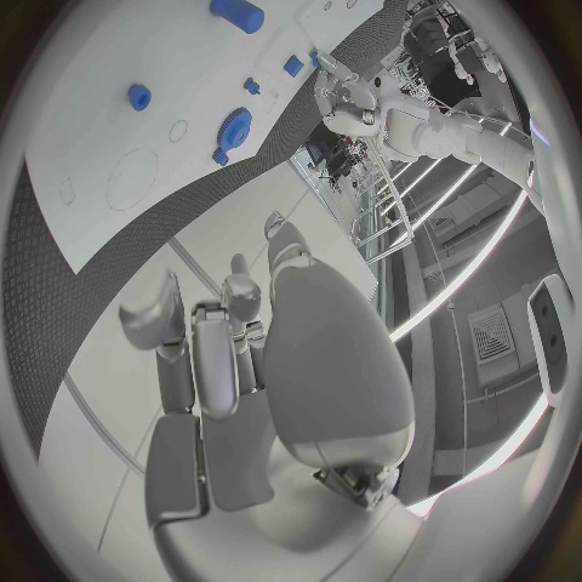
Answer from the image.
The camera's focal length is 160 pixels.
Prompt: I'm trying to figure out how much farther back point (215,216) is than point (170,210). Any idea? A rough figure will do.
Response: ~71 cm

Prompt: Give me the depth of point (261,272). A rough figure will do.
Response: ~117 cm

Prompt: Range to point (140,250)? A rough figure will do.
Response: ~23 cm

Prompt: camera to point (331,235) distance pls
A rough figure will do.
Response: ~134 cm

